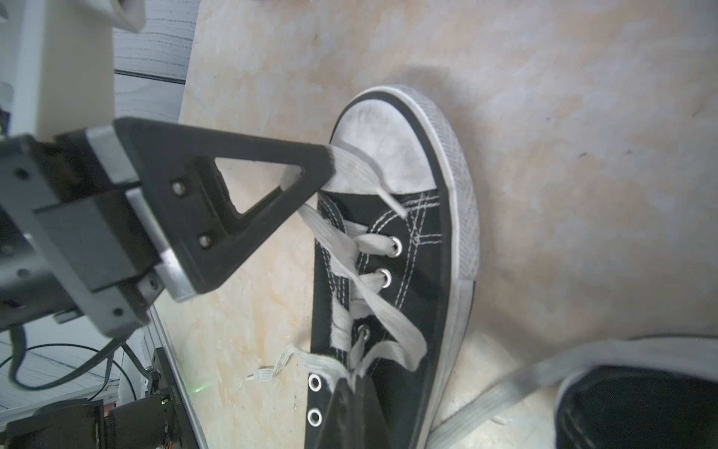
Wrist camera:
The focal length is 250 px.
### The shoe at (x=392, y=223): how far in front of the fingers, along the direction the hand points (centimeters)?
~4.1 cm

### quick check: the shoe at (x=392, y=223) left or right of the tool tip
Right

